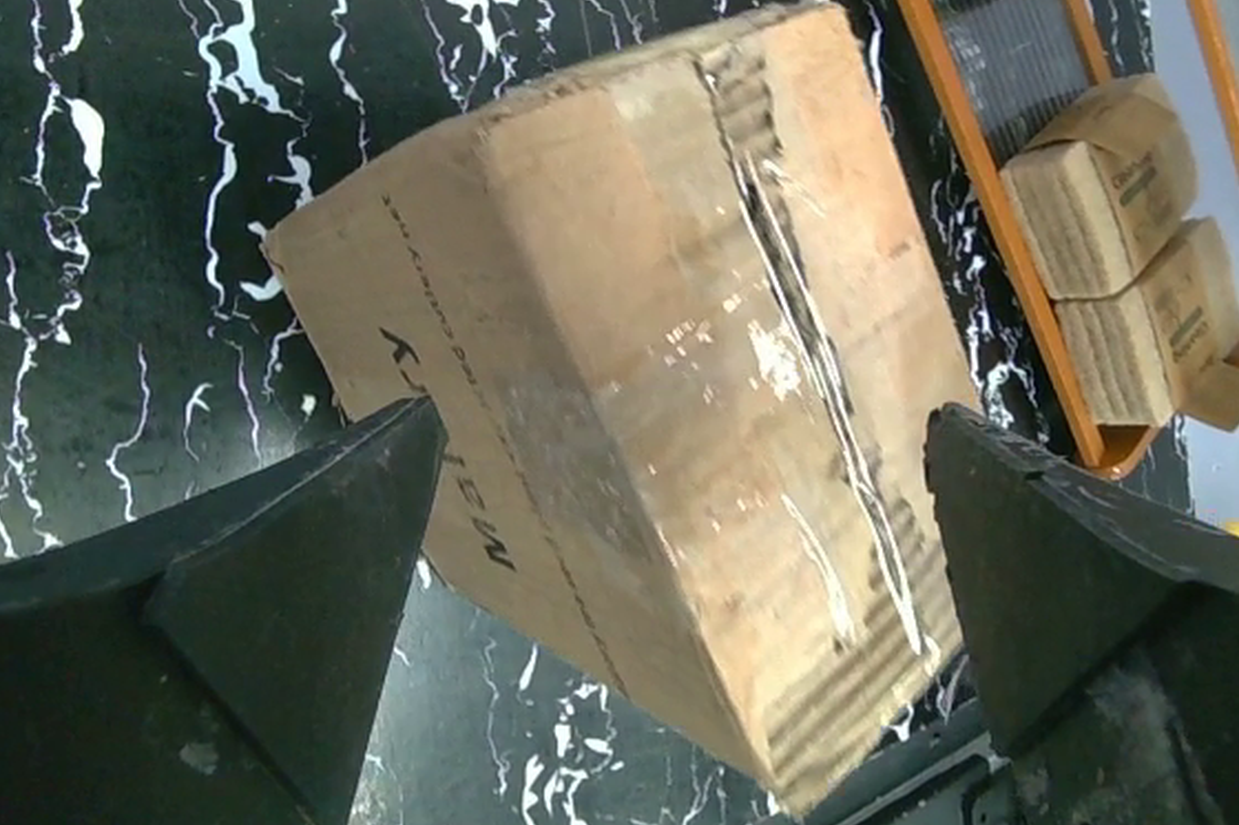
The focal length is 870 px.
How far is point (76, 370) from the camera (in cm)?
29.4
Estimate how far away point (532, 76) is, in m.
0.40
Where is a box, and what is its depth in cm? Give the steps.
Position in the image: (649, 273)
Edges: (534, 86), (836, 782)
Apparent size = sqrt((836 - 534)^2 + (782 - 86)^2) = 759 px
Physical size: about 16.6 cm
Depth = focal length * physical size / apparent size = 870 * 16.6 / 759 = 19.0 cm
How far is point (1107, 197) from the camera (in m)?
0.54
